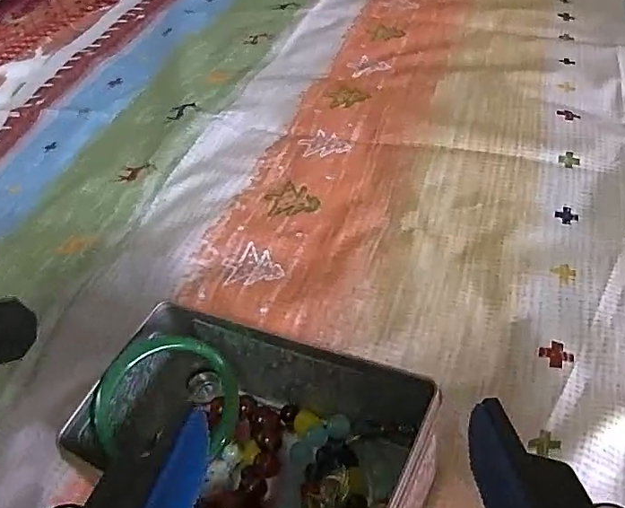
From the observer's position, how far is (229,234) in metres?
0.370

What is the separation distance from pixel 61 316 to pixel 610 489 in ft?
1.097

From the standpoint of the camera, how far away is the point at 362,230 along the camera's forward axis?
1.185ft

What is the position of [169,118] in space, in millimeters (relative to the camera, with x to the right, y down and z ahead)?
(-132, -124, 484)

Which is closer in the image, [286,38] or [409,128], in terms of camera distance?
[409,128]

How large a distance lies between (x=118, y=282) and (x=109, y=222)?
67 mm

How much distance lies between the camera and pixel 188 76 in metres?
0.537

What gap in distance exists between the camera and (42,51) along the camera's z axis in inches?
26.61

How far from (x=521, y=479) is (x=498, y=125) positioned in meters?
0.375

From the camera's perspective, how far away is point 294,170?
1.350ft

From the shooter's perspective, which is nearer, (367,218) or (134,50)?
(367,218)

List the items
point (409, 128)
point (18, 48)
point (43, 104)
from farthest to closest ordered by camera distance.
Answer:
point (18, 48), point (43, 104), point (409, 128)

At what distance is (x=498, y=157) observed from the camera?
15.28 inches

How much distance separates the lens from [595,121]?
1.317ft

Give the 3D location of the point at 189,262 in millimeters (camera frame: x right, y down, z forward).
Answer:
(-81, 5, 356)

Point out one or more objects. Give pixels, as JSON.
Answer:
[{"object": "bangle", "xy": [155, 361]}]

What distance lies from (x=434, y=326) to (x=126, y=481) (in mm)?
237

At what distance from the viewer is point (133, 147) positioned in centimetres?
46.1
